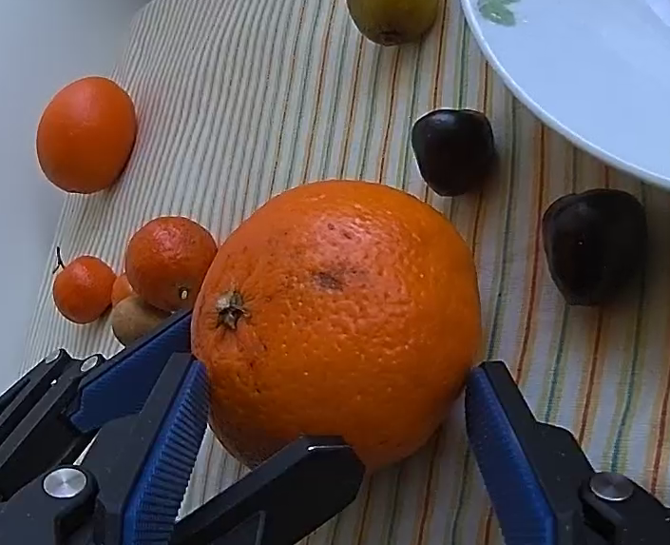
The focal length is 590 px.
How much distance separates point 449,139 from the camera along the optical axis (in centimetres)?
14.5

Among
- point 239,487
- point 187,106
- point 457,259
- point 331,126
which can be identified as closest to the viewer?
point 239,487

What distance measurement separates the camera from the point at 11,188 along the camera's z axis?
0.397 m

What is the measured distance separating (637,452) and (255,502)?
7.5 cm

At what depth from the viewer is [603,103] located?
0.347 ft

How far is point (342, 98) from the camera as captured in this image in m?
0.211

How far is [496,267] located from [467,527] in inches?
2.57

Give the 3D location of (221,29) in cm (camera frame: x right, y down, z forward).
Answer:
(-6.4, -13.6, 30.4)

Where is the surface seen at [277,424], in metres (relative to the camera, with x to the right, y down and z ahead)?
(-0.011, 0.029, 0.109)

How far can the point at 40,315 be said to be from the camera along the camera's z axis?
0.392 metres

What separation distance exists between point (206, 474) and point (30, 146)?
0.326 m

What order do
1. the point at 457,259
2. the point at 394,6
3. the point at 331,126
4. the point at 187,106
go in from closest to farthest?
1. the point at 457,259
2. the point at 394,6
3. the point at 331,126
4. the point at 187,106

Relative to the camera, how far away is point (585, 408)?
116mm

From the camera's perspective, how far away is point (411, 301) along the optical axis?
111mm

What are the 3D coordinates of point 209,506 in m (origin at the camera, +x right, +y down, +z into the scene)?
(-0.022, 0.043, 0.099)

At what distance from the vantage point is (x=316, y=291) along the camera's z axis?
11.1cm

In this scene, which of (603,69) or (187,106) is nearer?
(603,69)

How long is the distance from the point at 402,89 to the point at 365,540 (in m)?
0.141

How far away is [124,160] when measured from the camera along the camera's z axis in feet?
1.138

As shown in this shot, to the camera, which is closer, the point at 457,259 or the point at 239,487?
the point at 239,487

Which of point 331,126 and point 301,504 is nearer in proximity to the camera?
point 301,504

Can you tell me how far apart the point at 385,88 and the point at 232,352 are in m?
0.120

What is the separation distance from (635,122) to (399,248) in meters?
0.053
